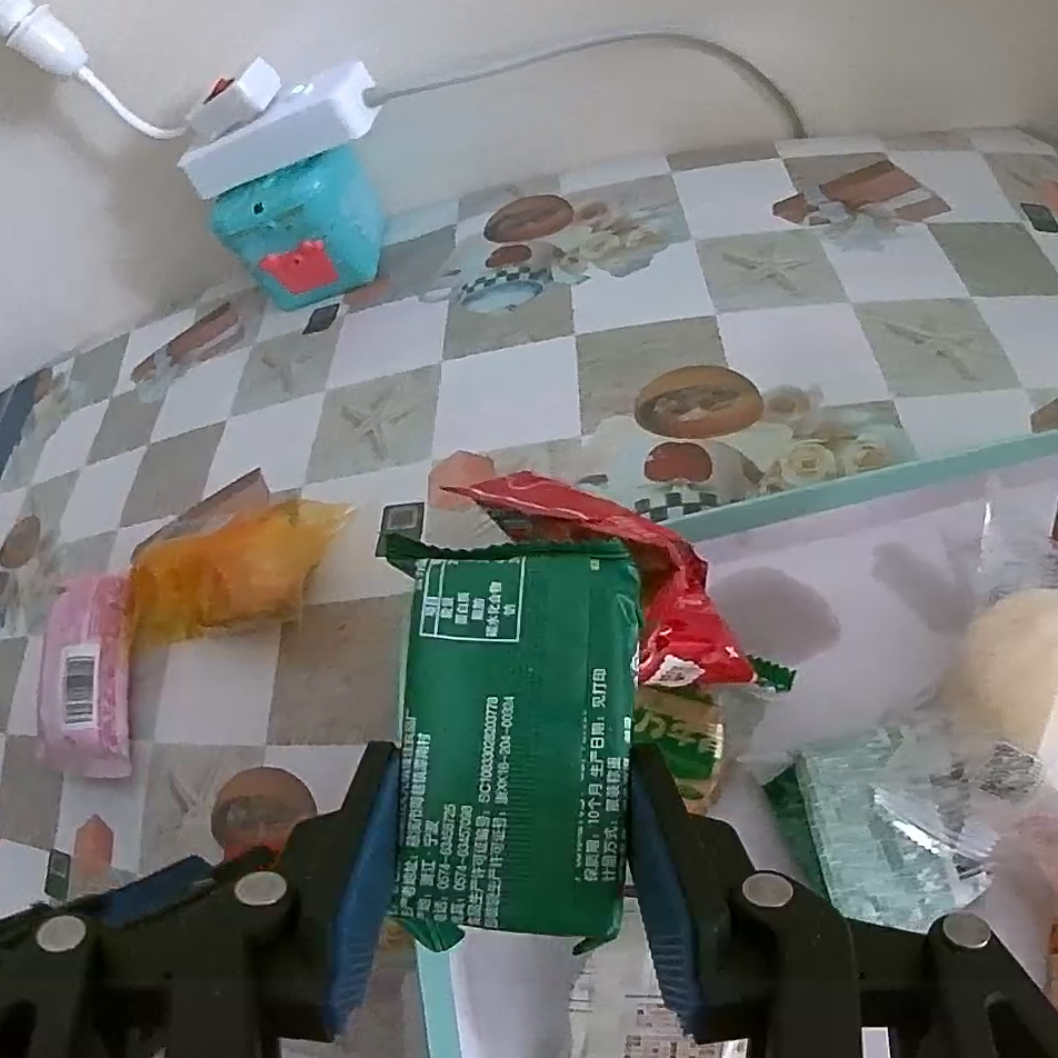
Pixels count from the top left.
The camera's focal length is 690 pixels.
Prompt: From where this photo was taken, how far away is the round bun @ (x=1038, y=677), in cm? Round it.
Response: 13 cm.

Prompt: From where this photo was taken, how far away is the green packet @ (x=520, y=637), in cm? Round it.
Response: 12 cm.

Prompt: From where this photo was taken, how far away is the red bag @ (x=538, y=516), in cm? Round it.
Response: 16 cm.

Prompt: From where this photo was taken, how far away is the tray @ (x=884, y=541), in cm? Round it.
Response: 22 cm.

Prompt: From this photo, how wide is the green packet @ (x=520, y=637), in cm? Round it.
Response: 4 cm.

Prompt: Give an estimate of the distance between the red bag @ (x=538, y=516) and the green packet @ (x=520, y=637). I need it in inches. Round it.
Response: 2 in.

